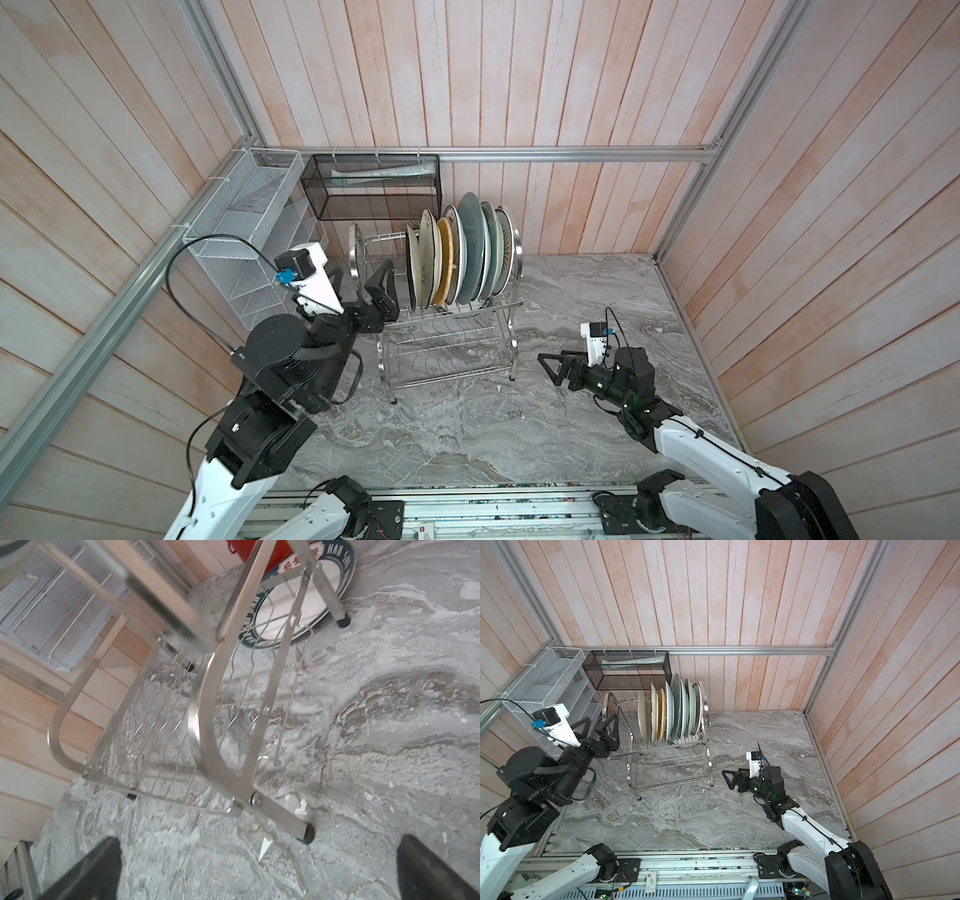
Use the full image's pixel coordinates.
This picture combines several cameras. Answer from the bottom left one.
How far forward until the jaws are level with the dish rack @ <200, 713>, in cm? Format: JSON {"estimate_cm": 8.3}
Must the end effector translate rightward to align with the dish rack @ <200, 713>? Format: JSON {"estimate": false}
